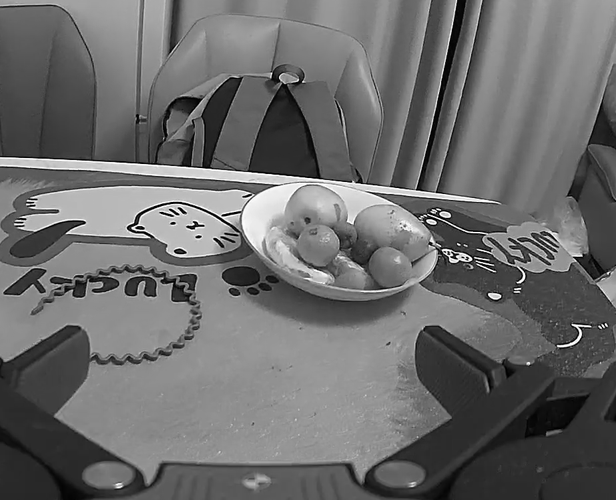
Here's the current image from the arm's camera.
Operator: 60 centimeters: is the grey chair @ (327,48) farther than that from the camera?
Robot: Yes
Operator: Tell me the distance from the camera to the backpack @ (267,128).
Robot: 90.1 centimeters
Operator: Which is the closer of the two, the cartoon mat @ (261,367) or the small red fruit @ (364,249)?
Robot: The cartoon mat
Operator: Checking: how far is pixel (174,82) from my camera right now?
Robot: 93.8 centimeters
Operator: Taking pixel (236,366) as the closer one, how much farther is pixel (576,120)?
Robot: 155.4 centimeters
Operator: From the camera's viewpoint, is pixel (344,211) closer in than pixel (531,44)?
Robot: Yes
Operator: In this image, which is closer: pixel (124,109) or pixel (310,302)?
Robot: Pixel (310,302)
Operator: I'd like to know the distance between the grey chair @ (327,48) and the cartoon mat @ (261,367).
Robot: 80.1 centimeters
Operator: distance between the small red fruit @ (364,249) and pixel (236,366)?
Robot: 17.9 centimeters
